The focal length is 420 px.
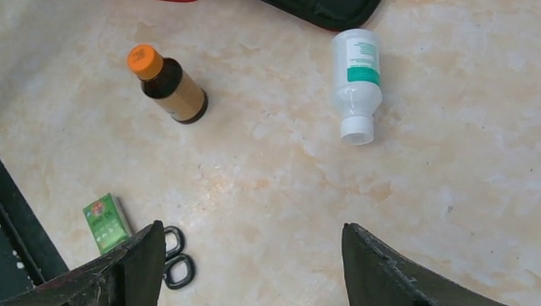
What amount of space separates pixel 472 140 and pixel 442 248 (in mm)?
98

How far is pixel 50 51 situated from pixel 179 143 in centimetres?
26.4

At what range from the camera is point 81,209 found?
45.5 centimetres

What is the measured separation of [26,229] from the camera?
1.554ft

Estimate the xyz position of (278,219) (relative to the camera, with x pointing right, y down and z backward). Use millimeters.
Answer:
(7, 62, -386)

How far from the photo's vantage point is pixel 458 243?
0.335 metres

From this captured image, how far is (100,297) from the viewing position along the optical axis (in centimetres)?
8.5

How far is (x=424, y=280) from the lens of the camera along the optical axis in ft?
0.305

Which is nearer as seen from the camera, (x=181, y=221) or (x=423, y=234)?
(x=423, y=234)

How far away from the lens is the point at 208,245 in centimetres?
39.6

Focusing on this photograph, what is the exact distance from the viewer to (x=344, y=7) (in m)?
0.424

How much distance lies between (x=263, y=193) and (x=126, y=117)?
0.198m

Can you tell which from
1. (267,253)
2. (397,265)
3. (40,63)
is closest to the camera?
(397,265)

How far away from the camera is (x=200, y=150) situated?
0.437 meters

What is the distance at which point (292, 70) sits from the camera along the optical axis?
0.439m

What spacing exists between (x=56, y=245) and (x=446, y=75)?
0.440 meters

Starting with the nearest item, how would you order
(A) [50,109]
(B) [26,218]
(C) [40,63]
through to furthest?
(B) [26,218] → (A) [50,109] → (C) [40,63]

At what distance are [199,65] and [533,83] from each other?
1.091 ft

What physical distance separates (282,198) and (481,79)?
0.210m

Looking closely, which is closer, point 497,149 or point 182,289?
point 497,149

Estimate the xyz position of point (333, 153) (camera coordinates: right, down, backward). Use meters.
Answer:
(0.059, 0.000, -0.394)

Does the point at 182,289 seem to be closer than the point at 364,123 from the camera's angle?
No

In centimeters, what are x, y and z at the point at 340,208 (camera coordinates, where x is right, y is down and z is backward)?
(6.2, 5.0, -37.3)
